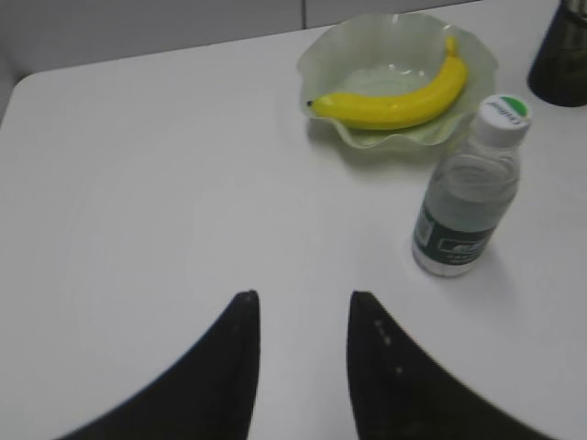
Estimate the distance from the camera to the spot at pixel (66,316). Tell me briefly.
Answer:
39.9cm or so.
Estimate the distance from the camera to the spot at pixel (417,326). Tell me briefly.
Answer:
36.8cm or so.
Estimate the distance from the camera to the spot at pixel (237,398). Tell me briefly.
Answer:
8.5cm or so.
